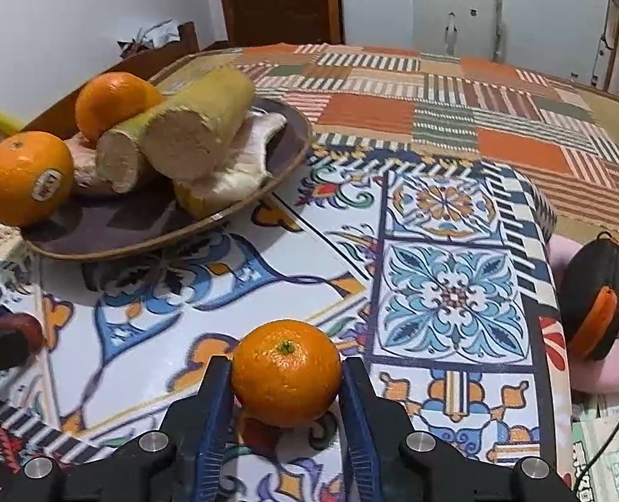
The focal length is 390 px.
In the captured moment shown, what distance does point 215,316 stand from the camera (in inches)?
6.31

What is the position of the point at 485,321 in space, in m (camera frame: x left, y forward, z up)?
(-0.074, 0.148, -0.028)

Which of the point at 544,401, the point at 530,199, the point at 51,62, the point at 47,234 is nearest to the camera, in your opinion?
the point at 544,401

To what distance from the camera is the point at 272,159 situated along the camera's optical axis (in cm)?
20.8

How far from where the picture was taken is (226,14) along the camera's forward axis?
7.971ft

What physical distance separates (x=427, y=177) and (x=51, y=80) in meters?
1.70

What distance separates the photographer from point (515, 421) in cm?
11.5

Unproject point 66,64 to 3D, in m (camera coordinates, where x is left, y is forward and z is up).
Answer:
(1.049, 1.318, 0.854)

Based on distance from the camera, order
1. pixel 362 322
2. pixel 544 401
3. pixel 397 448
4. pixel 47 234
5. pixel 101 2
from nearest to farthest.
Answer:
1. pixel 397 448
2. pixel 544 401
3. pixel 362 322
4. pixel 47 234
5. pixel 101 2

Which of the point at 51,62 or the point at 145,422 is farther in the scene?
the point at 51,62

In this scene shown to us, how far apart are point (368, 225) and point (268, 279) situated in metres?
0.06

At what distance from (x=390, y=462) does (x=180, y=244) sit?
158mm

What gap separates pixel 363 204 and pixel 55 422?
18.7cm

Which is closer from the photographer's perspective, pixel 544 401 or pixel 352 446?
pixel 352 446

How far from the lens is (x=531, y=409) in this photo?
0.384 ft

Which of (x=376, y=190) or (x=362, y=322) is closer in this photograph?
(x=362, y=322)

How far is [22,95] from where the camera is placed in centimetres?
112.8

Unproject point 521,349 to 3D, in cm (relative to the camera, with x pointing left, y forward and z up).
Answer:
(-8.6, 13.6, -3.8)

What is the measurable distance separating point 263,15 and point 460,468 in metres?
2.92

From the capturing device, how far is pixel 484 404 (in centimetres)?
12.2

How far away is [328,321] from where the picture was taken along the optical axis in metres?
0.16

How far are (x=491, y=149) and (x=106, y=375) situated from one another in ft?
2.23

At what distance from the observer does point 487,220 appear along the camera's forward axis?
19.6cm
